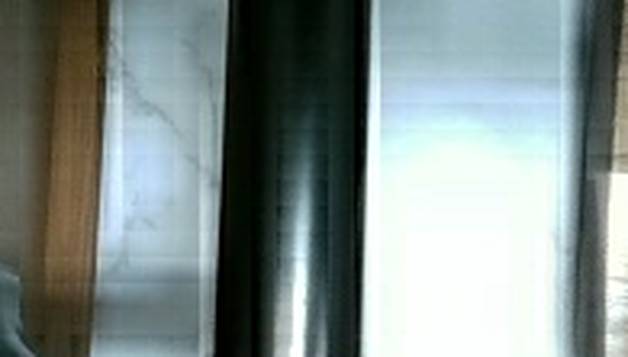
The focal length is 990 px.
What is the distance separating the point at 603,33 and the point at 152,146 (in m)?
0.10

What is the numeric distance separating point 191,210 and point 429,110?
0.06 m

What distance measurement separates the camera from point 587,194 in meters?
0.21

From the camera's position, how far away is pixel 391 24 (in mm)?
215

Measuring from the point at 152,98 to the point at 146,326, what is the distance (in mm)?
49

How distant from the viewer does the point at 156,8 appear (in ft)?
0.70

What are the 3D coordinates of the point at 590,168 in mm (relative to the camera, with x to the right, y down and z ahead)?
(59, -2, 214)

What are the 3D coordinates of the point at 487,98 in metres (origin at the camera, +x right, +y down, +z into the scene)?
(0.037, -0.017, 0.215)

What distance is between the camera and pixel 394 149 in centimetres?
21.5

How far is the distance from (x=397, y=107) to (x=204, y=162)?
0.142 feet

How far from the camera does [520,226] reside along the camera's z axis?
0.705 ft

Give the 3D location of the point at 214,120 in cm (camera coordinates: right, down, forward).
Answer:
(-2.1, -1.2, 21.2)

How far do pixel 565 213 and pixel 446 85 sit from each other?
0.121ft

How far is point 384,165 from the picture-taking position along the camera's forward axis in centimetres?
21.5

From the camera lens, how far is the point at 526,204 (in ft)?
0.70

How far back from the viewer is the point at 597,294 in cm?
21.3

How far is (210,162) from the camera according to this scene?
0.21m
